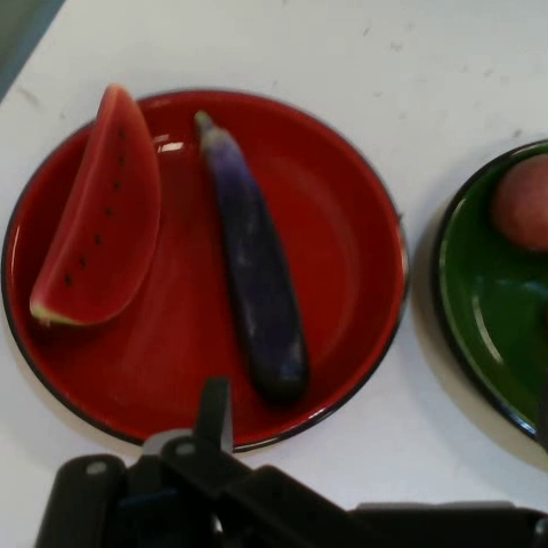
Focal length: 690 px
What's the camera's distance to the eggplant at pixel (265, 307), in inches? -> 15.4 inches
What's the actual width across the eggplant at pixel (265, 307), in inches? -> 1.4 inches
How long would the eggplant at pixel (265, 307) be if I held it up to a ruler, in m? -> 0.178 metres
